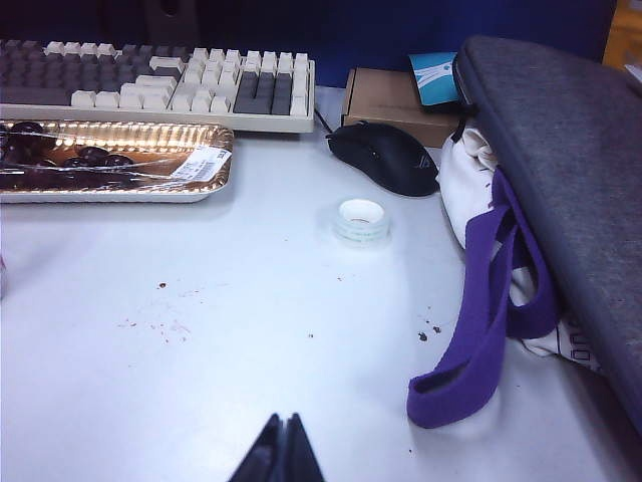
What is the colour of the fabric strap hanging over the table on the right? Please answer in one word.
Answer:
Purple
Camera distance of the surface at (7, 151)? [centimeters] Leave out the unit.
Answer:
39.0
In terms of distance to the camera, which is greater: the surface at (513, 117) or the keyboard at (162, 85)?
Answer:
keyboard at (162, 85)
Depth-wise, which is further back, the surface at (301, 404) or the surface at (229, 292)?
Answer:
surface at (229, 292)
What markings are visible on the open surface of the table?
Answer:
Small dark and reddish specks
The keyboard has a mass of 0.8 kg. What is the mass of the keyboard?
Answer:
0.8 kg
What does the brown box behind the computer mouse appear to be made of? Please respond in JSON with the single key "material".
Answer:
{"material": "cardboard"}
